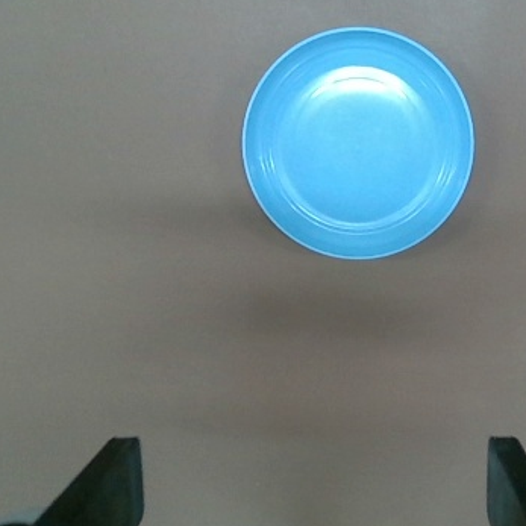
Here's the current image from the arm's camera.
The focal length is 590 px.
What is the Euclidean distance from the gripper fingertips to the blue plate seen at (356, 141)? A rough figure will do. 0.38 m
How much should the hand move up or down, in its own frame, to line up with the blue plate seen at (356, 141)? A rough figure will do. up 0.11 m
